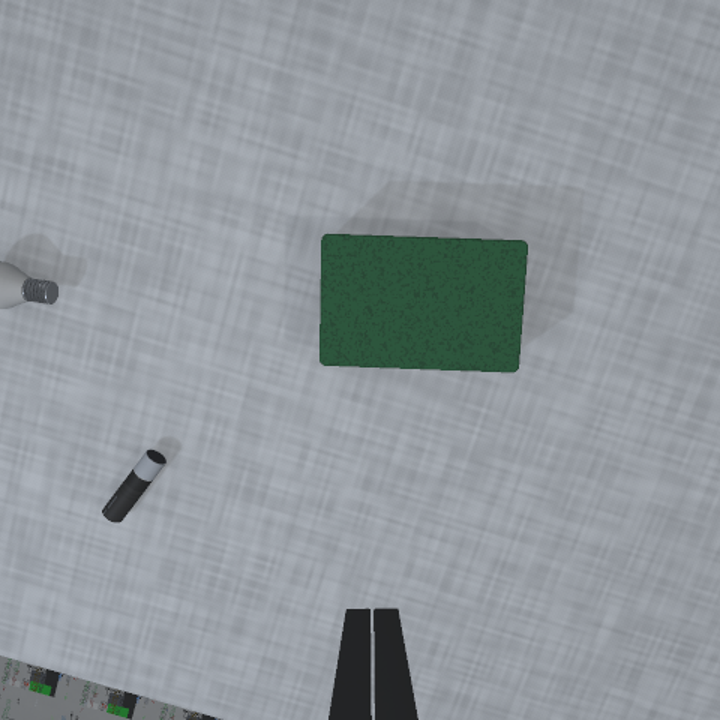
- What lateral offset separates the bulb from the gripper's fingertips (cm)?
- left by 20.6 cm
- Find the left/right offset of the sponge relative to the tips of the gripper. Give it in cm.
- right by 2.8 cm
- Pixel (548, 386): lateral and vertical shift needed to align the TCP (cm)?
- right by 11.1 cm / up by 0.9 cm
